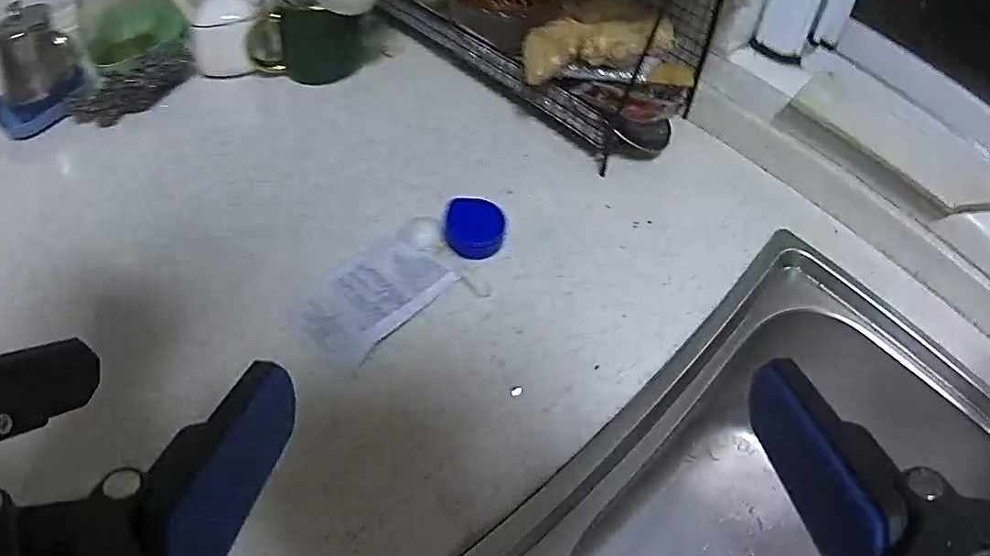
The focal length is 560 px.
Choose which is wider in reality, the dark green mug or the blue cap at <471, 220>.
the dark green mug
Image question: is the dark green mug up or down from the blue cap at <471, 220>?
up
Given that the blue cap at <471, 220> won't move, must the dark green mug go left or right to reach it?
right
